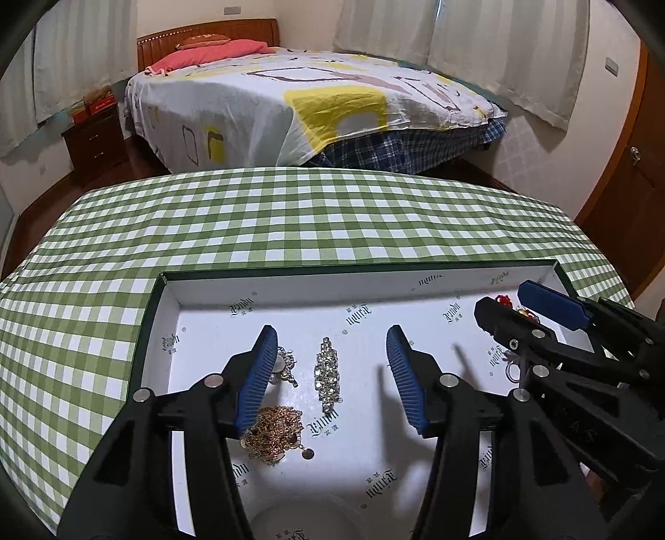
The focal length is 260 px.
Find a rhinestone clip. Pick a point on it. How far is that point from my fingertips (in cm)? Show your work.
Where the fingertips would meet: pixel (332, 334), depth: about 13.1 cm
Rhinestone clip: pixel (327, 374), depth: about 13.9 cm
Ahead = object depth - fingertip depth = 13.9 - 13.1 = 0.8 cm
Right of the fingertips: about -0.3 cm
Down from the fingertips: about 2.6 cm
Distance = sqrt(ahead^2 + right^2 + down^2) = sqrt(0.8^2 + (-0.3)^2 + 2.6^2) = 2.7 cm
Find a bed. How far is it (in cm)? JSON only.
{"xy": [299, 100], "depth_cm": 29.4}
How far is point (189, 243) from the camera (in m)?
0.21
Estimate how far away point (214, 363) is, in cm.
13.4
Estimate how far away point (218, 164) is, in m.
0.48
